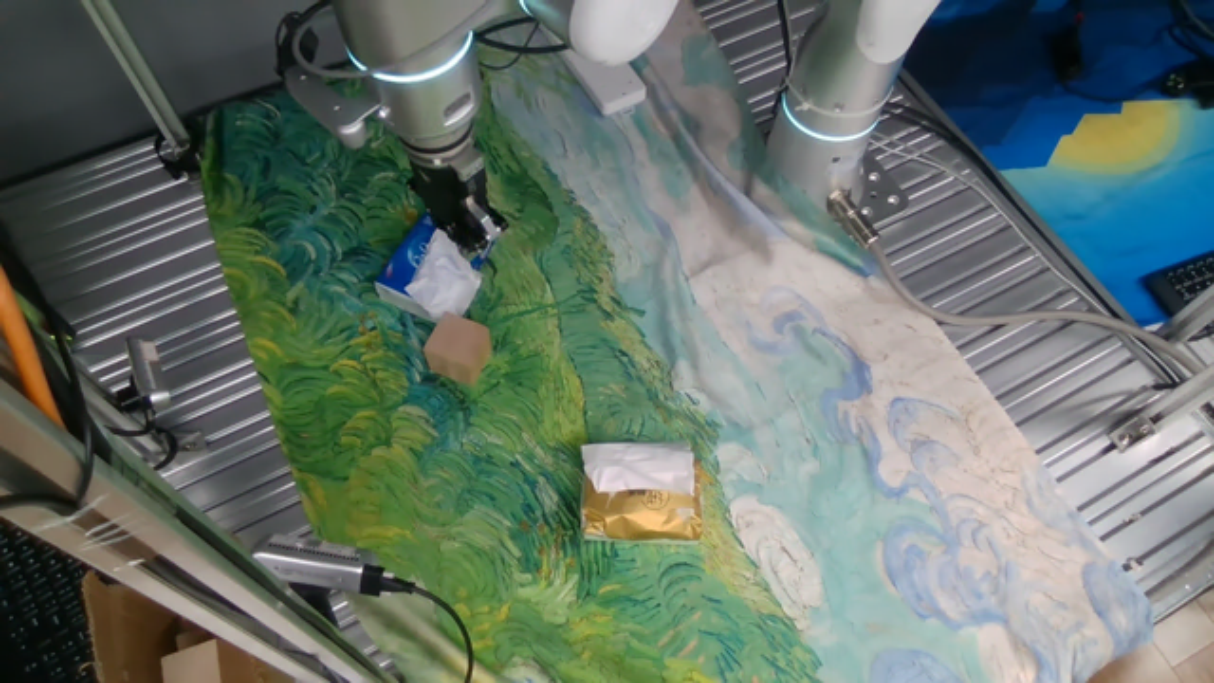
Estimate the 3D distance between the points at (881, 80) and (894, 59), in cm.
2.9
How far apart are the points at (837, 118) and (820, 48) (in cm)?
9.3
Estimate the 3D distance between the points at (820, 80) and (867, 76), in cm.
5.4
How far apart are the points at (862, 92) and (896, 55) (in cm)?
5.4
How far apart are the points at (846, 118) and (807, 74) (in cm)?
7.2
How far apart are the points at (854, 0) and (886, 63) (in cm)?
10.6
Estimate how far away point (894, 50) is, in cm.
96.1
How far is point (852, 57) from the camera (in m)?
0.966
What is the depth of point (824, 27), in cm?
97.3
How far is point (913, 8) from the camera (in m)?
0.906
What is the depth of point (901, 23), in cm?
91.8
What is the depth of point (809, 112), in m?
1.061
